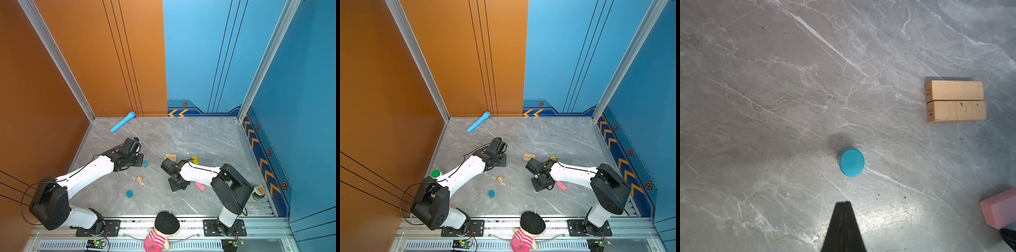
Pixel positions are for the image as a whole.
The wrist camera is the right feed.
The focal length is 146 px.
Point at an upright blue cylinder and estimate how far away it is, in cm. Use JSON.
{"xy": [852, 162], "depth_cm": 16.0}
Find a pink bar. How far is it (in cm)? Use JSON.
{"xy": [1004, 211], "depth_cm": 19.0}
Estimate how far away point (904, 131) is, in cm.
19.9
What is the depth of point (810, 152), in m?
0.186
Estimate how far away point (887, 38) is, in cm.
20.6
